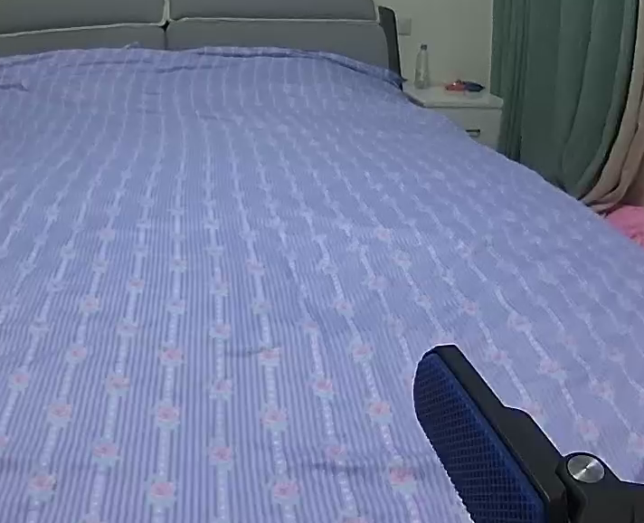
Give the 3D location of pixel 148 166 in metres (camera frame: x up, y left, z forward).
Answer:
(0.181, 0.329, 1.005)

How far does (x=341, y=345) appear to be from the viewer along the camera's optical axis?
59.5 cm

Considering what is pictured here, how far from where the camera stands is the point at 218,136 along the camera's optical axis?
48.35 inches

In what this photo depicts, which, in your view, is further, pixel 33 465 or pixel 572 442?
pixel 572 442

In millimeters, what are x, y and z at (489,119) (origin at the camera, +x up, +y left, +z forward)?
(625, -811, 2459)

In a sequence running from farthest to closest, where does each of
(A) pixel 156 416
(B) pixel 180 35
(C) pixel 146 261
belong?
(B) pixel 180 35, (C) pixel 146 261, (A) pixel 156 416

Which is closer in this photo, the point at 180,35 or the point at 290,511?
the point at 290,511

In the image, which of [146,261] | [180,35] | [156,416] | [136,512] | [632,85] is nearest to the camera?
[136,512]

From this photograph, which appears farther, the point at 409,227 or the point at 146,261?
the point at 409,227

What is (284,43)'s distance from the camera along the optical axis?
2020 mm

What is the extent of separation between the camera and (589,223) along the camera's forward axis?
0.947m

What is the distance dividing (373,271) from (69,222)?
1.482 ft

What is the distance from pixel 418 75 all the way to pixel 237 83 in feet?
3.836

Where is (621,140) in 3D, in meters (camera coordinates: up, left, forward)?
(0.365, -1.075, 1.703)

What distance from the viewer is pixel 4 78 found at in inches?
59.56

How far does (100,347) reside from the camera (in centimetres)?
54.3

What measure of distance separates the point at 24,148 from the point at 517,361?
1063mm

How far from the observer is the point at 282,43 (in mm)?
2019

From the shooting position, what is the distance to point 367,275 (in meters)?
0.723

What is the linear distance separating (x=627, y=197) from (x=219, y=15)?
173.7cm

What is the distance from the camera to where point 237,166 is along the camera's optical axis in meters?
1.060

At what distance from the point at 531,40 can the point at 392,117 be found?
1038mm

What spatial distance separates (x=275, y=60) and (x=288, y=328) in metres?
1.526
